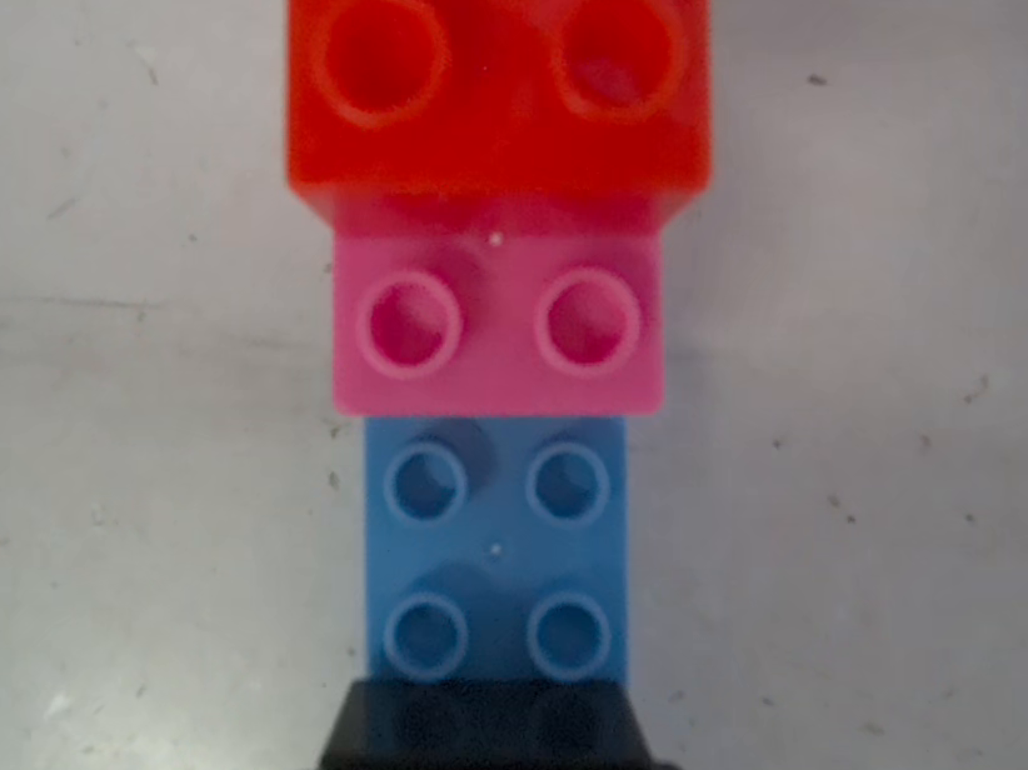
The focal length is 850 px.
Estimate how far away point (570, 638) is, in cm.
9.6
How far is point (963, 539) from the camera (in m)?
0.110
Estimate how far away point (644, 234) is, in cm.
8.6
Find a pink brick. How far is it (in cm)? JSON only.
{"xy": [495, 313], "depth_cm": 8.9}
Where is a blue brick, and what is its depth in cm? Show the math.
Position in the image: (495, 500)
Edge pixels: (367, 551), (626, 549)
Size in pixels = √((626 − 367)² + (551 − 549)²) = 259 px
Physical size ≈ 2.9 cm
Depth = focal length × physical size / size in pixels = 850 × 2.9 / 259 = 9.5 cm
